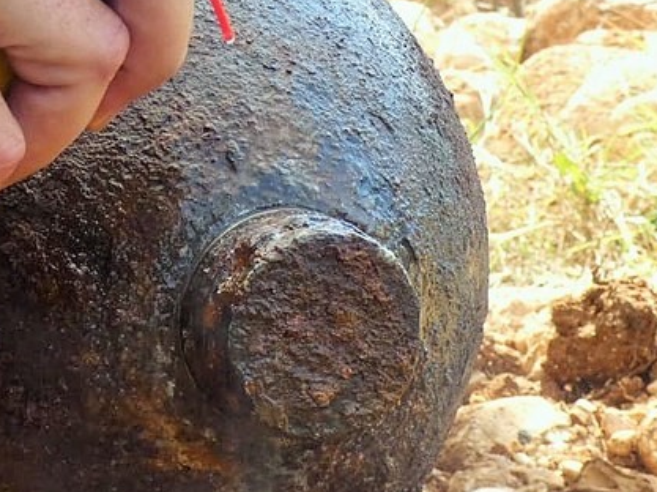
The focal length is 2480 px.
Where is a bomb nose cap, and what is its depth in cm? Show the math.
Location: (301, 325)
Opposite edges: (202, 257), (404, 396)
Apparent size = sqrt((404 - 202)^2 + (396 - 257)^2) = 245 px
Physical size: about 6.7 cm
Depth = focal length * physical size / apparent size = 2480 * 6.7 / 245 = 67.8 cm
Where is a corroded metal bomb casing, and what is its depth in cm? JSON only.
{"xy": [32, 331], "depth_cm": 71.4}
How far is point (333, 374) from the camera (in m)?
0.68
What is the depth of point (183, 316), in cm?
70.2
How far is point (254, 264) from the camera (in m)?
0.68
